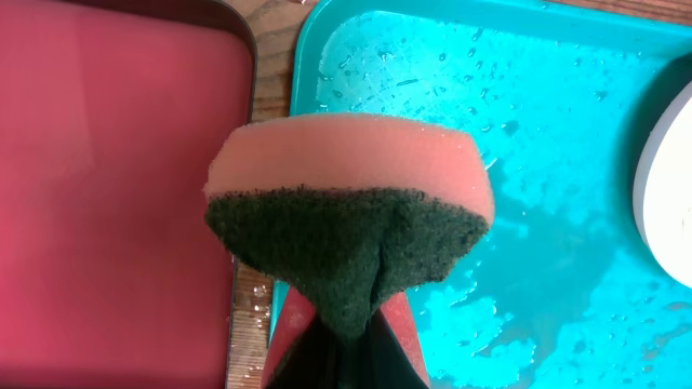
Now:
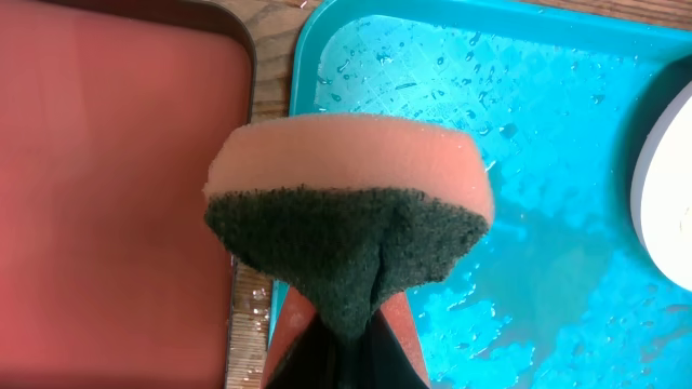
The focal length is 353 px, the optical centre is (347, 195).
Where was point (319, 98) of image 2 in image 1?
[320, 95]
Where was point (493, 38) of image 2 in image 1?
[495, 34]
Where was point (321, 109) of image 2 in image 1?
[322, 106]
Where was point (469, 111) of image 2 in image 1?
[471, 108]
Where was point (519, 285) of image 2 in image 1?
[521, 283]
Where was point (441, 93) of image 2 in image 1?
[443, 89]
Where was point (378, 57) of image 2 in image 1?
[380, 53]
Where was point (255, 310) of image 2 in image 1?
[256, 307]
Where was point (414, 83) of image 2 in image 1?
[416, 80]
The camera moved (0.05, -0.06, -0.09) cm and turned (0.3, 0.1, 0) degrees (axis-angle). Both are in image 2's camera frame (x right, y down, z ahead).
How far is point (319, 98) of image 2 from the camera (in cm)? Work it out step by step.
In image 1: (320, 95)
Lens distortion: small
Without the rotation = (320, 95) rotated by (-0.3, -0.1, 0) degrees = (319, 97)
Disparity in y = 97 - 98 = -1 px, too small to triangulate
Estimated depth ≈ 21.8 cm
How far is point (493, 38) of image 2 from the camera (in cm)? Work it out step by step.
In image 1: (495, 34)
Lens distortion: small
Without the rotation = (495, 34) rotated by (-0.3, -0.1, 0) degrees = (494, 36)
Disparity in y = 36 - 38 = -2 px, too small to triangulate
Estimated depth ≈ 21.9 cm
